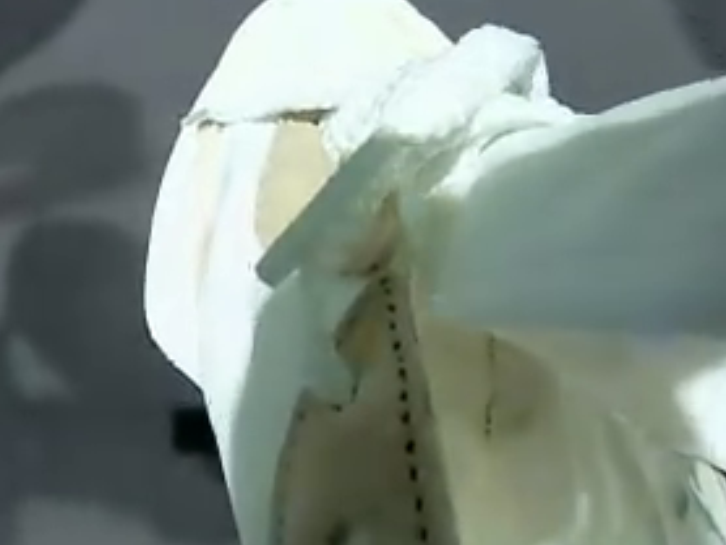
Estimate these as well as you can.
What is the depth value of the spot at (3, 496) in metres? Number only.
0.20
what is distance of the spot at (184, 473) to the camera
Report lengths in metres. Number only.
0.20
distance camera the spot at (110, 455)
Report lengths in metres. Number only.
0.20
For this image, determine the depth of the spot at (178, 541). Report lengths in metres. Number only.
0.20
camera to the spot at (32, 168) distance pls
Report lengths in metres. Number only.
0.23
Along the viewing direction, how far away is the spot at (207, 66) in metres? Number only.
0.23
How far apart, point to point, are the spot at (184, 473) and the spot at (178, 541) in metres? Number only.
0.03
